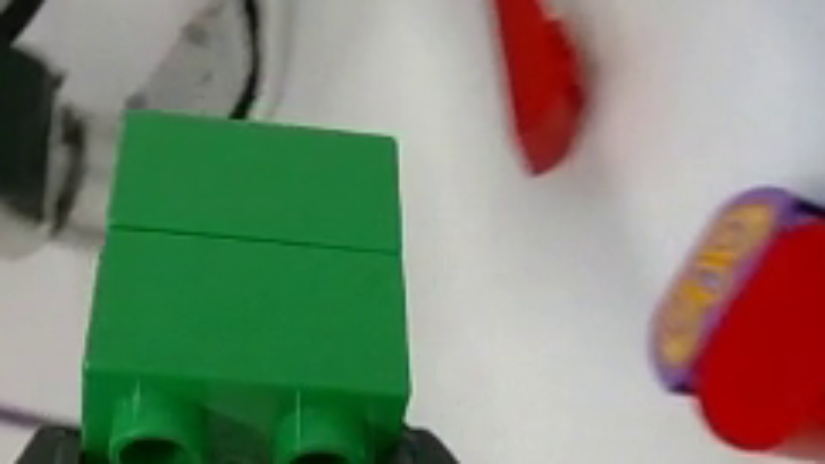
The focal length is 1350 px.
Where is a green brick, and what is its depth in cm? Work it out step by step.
Location: (236, 179)
Endpoints: (117, 168), (396, 196)
Size in pixels = √((396 − 117)² + (196 − 168)²) = 280 px
Real size ≈ 3.1 cm
Depth = focal length × real size / size in pixels = 1350 × 3.1 / 280 = 14.9 cm
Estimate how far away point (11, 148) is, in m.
0.560
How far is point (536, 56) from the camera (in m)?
0.442
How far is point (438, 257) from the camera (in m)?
0.508
